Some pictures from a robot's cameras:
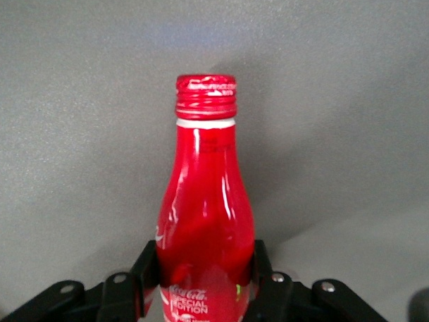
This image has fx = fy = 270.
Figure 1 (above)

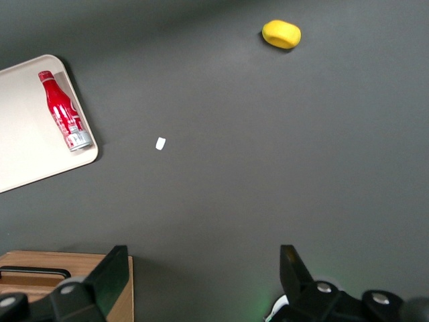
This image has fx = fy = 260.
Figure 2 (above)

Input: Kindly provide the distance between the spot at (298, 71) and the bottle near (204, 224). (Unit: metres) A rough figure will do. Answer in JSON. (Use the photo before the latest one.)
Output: {"result_m": 0.09}
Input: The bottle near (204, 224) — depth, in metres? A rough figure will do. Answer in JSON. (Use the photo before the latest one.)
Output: {"result_m": 0.11}
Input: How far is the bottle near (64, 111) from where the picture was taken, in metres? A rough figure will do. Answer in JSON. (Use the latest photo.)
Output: {"result_m": 0.59}
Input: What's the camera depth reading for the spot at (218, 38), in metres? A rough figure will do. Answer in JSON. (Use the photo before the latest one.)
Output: {"result_m": 0.14}
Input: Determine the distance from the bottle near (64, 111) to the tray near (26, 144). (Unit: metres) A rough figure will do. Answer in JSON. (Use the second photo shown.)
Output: {"result_m": 0.16}
